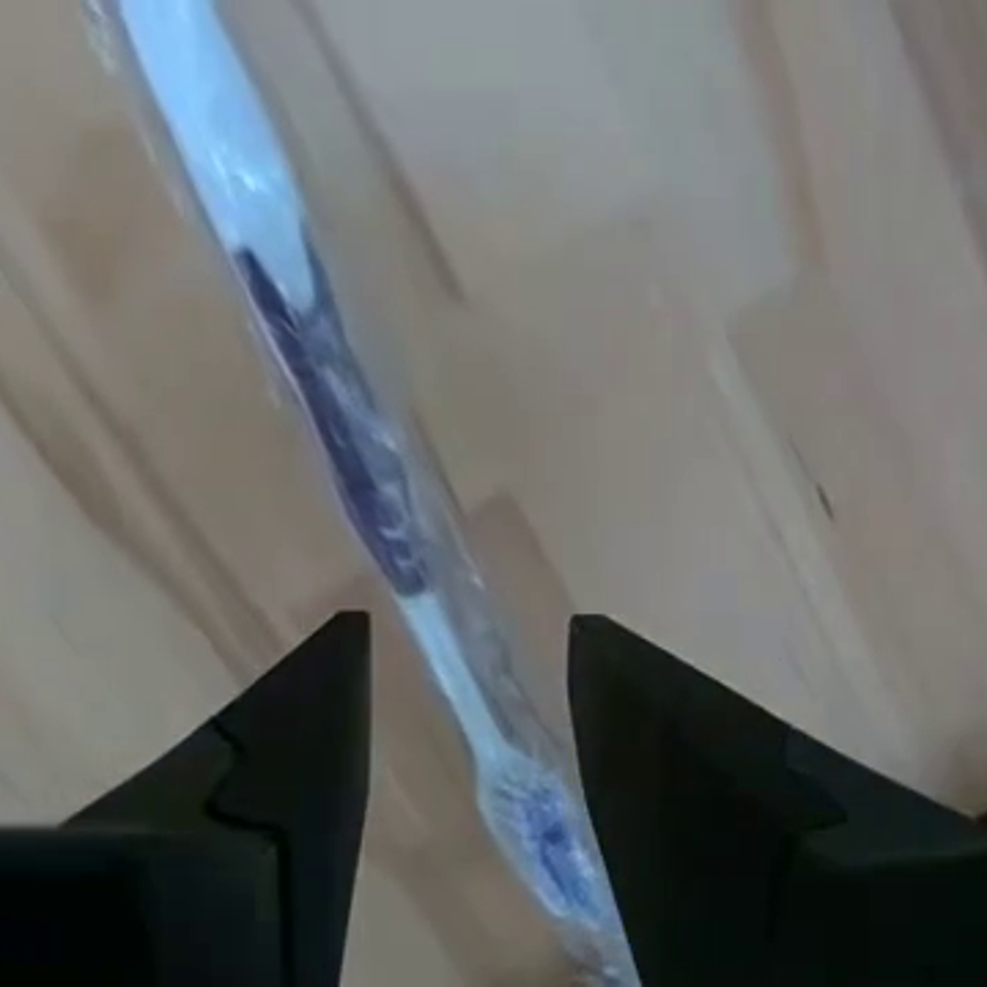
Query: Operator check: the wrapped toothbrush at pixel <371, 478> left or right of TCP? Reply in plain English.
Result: That's left.
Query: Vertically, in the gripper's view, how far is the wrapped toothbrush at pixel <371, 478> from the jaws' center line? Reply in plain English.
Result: Jog 6 mm up.
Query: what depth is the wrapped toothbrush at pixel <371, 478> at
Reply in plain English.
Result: Maybe 149 mm.
